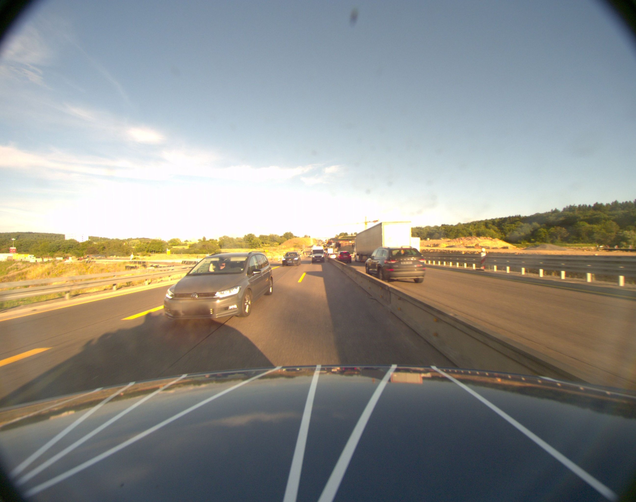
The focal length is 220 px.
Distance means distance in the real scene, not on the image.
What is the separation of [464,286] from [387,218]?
957 centimetres

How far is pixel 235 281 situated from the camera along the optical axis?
5.53m

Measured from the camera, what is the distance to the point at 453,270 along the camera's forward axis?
16116 mm

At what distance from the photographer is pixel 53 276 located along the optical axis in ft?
191

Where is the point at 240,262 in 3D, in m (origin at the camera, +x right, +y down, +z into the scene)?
(-2.23, 0.26, 6.33)

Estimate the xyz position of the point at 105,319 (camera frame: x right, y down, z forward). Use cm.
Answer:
(-606, 186, 632)

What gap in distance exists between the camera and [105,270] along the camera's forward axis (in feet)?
173

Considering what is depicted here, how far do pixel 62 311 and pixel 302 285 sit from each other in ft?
28.3

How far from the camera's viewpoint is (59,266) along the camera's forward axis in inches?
2555

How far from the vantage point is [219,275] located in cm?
679

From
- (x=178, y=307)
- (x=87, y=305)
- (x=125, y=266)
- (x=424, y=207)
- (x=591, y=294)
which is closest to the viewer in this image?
(x=178, y=307)

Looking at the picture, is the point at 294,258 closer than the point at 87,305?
No

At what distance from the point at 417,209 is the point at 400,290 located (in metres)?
12.5

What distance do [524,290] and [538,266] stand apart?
4.83 meters

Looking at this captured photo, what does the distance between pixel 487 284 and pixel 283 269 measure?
631 inches

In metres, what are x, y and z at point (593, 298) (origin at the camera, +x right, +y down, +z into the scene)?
(8.26, 1.34, 6.73)

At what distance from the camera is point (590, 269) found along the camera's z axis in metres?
8.94

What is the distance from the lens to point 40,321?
6329mm

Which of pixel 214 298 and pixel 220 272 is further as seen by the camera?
pixel 220 272

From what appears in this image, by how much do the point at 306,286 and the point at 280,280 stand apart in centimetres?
314

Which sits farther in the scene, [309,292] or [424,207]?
[424,207]

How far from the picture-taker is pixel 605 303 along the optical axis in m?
6.18

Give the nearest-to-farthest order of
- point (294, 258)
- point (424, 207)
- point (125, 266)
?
point (424, 207), point (294, 258), point (125, 266)
